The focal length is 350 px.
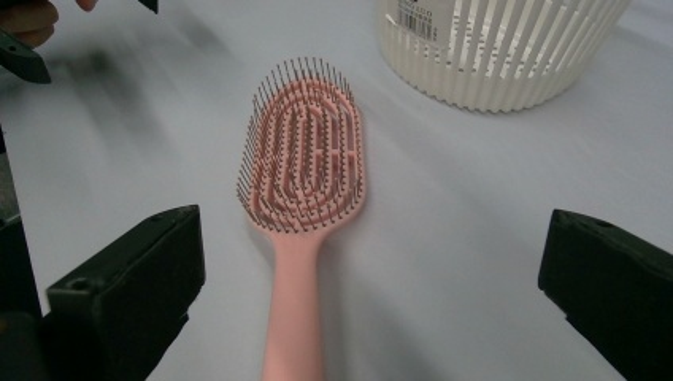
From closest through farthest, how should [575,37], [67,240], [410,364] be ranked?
[410,364] → [575,37] → [67,240]

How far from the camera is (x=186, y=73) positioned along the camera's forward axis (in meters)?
0.29

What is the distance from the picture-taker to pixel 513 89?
204 mm

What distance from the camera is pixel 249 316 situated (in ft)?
0.58

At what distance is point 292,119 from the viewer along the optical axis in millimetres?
227

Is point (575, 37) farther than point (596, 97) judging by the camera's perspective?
No

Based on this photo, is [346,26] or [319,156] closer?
[319,156]

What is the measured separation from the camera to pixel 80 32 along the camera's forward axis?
35.5 cm

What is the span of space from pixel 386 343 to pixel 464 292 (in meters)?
0.04

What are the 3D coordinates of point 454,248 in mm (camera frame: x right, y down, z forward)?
(62, 30, 181)

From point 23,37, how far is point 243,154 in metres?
0.21

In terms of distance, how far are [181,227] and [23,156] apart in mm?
282

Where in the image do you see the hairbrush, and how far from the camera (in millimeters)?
[305,151], 212 millimeters

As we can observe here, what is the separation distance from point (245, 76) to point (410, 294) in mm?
211

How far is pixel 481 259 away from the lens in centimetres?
17.6

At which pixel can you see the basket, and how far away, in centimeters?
(499, 56), 18.6 centimeters

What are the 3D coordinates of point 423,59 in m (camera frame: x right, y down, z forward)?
(0.054, -0.082, 0.215)

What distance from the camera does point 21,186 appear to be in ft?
0.81

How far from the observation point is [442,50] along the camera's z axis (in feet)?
0.65
